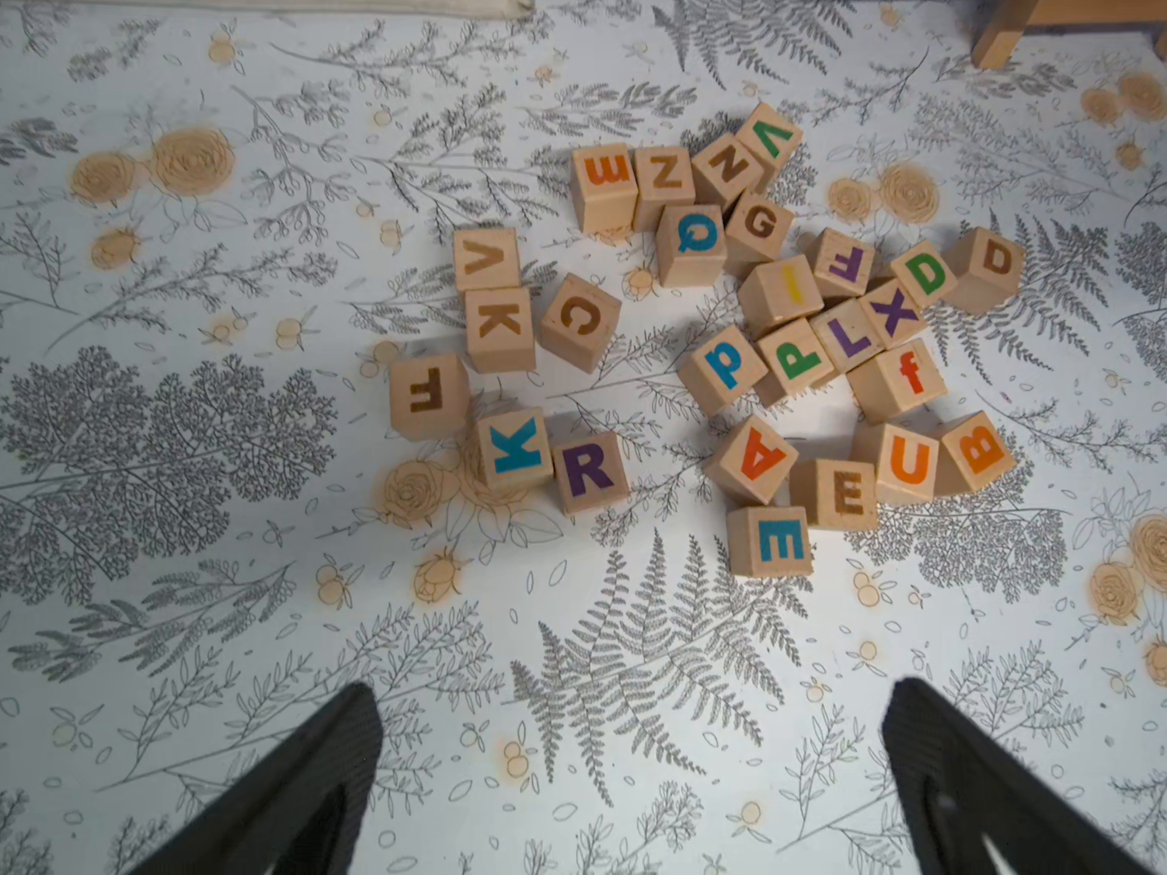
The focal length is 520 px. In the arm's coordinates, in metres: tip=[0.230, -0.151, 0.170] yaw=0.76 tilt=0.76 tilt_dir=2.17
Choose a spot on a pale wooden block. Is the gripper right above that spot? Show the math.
Pale wooden block: at (497, 309)
Where the gripper would land: (577, 618)
Offset right in the image ≈ -0.042 m
Offset up in the image ≈ 0.131 m
Image right, in the arm's axes = (cos(yaw), sin(yaw)) = (cos(0.76), sin(0.76)) = (0.725, 0.689)
Image up, in the arm's axes = (-sin(yaw), cos(yaw)) = (-0.689, 0.725)
Move = offset right * image right + offset up * image up = -0.042 * (0.725, 0.689) + 0.131 * (-0.689, 0.725) = (-0.121, 0.066) m
New position = tip + move = (0.230, -0.151) + (-0.121, 0.066) = (0.109, -0.085) m
Distance to move = sqrt((-0.121)^2 + 0.066^2) = 0.138 m
Lined up (within 0.02 m)? 0.138 >= 0.02, so no
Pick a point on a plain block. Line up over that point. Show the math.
Plain block: at (767, 530)
Where the gripper would land: (577, 618)
Offset right in the image ≈ 0.083 m
Offset up in the image ≈ 0.037 m
Image right, in the arm's axes = (cos(yaw), sin(yaw)) = (cos(0.76), sin(0.76)) = (0.725, 0.689)
Image up, in the arm's axes = (-sin(yaw), cos(yaw)) = (-0.689, 0.725)
Move = offset right * image right + offset up * image up = 0.083 * (0.725, 0.689) + 0.037 * (-0.689, 0.725) = (0.035, 0.084) m
New position = tip + move = (0.230, -0.151) + (0.035, 0.084) = (0.265, -0.067) m
Distance to move = sqrt(0.035^2 + 0.084^2) = 0.091 m
Lined up before the move (within 0.02 m)? 0.091 >= 0.02, so no
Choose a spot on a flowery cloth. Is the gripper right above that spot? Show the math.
Flowery cloth: at (171, 196)
Where the gripper would land: (577, 618)
Offset right in the image ≈ -0.212 m
Offset up in the image ≈ 0.195 m
Image right, in the arm's axes = (cos(yaw), sin(yaw)) = (cos(0.76), sin(0.76)) = (0.725, 0.689)
Image up, in the arm's axes = (-sin(yaw), cos(yaw)) = (-0.689, 0.725)
Move = offset right * image right + offset up * image up = -0.212 * (0.725, 0.689) + 0.195 * (-0.689, 0.725) = (-0.288, -0.005) m
New position = tip + move = (0.230, -0.151) + (-0.288, -0.005) = (-0.058, -0.156) m
Distance to move = sqrt((-0.288)^2 + (-0.005)^2) = 0.288 m
Lined up (within 0.02 m)? 0.288 >= 0.02, so no
